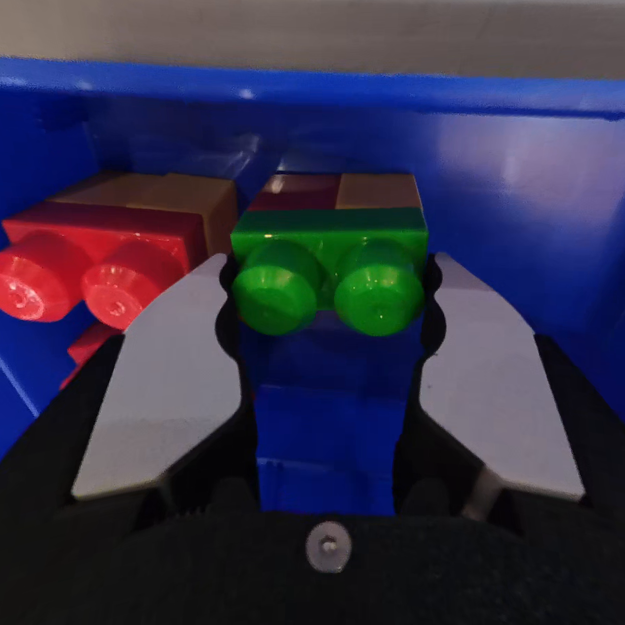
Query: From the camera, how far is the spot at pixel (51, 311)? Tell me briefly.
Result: Its depth is about 0.130 m.
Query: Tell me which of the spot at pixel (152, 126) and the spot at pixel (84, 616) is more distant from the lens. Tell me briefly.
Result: It would be the spot at pixel (152, 126).
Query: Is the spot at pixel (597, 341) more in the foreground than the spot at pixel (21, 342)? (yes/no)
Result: No
